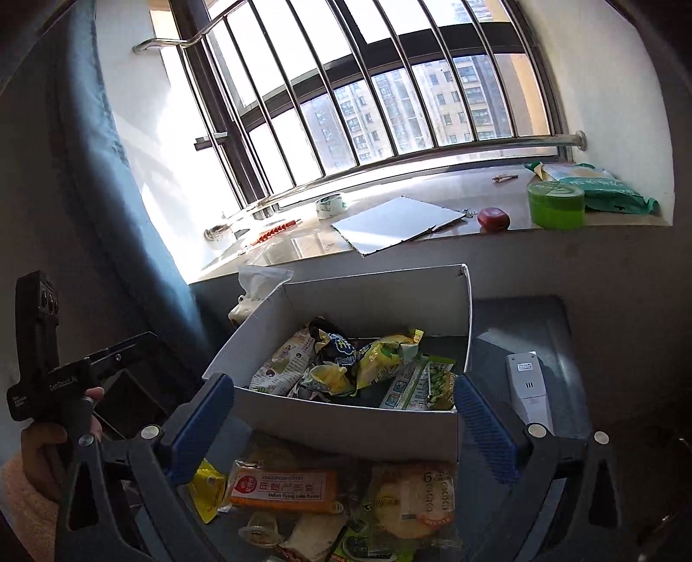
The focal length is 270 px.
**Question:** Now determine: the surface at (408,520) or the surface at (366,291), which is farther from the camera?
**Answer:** The surface at (366,291).

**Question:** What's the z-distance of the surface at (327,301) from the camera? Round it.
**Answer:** Around 41 centimetres.

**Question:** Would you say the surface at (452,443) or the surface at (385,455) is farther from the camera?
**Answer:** The surface at (385,455).

